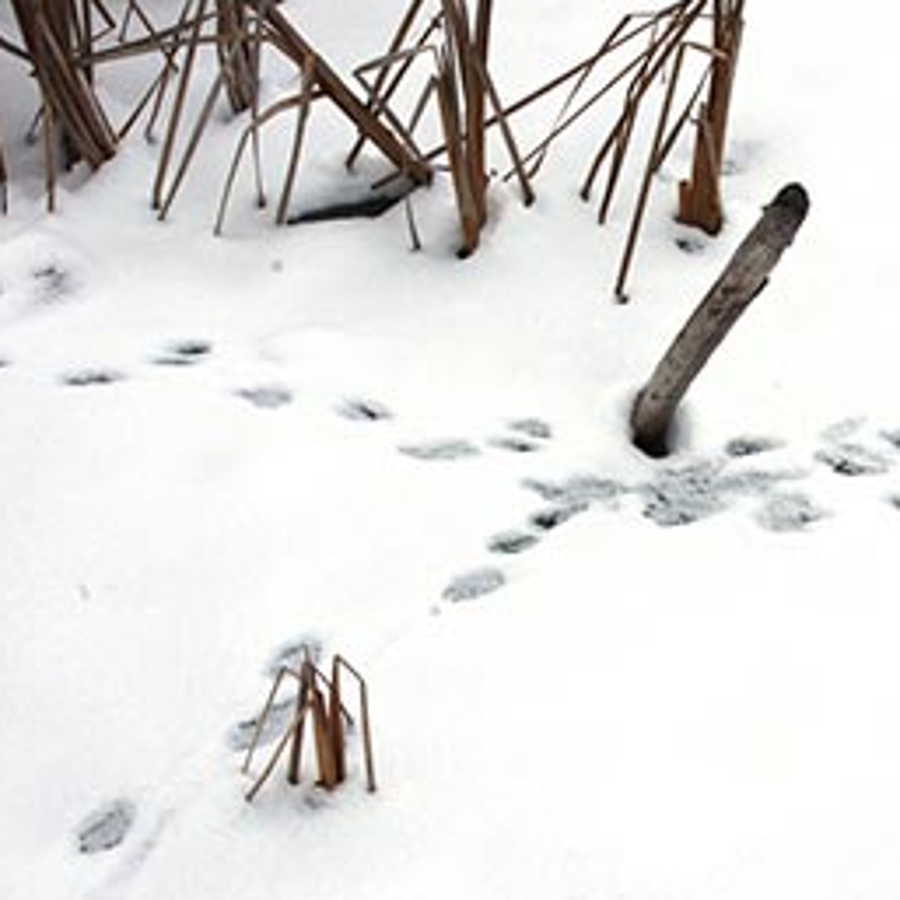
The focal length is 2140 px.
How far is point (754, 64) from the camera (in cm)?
406.0
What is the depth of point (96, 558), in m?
2.995
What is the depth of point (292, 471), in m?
3.128
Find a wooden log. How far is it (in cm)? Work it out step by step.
Pixel: (716, 316)
Edges: (635, 442), (800, 187)
Apparent size = sqrt((800 - 635)^2 + (442 - 187)^2) = 304 px
Actual size: about 43.7 cm
Distance from the camera = focal length * actual size / apparent size = 2140 * 43.7 / 304 = 307.6 cm
